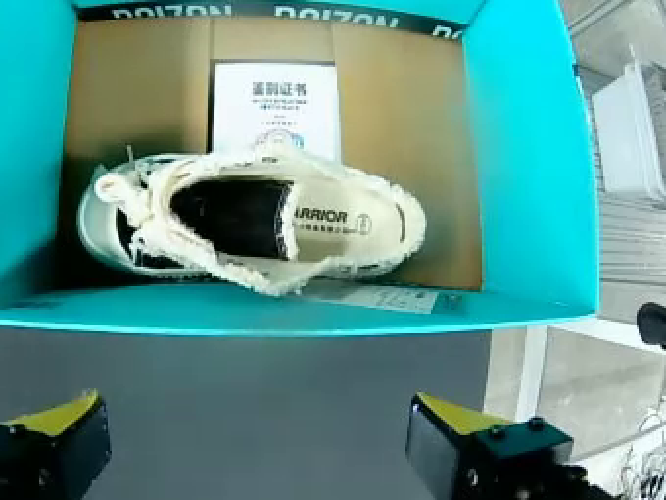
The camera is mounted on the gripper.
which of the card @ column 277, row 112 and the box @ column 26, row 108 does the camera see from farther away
The card.
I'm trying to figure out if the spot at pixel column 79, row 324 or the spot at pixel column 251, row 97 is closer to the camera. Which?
The spot at pixel column 79, row 324.
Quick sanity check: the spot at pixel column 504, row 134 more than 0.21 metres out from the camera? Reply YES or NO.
YES.
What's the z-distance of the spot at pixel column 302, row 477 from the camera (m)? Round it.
0.35 metres.
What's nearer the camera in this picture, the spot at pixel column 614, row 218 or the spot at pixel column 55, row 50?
The spot at pixel column 55, row 50.
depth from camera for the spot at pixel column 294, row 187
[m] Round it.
0.28 metres.
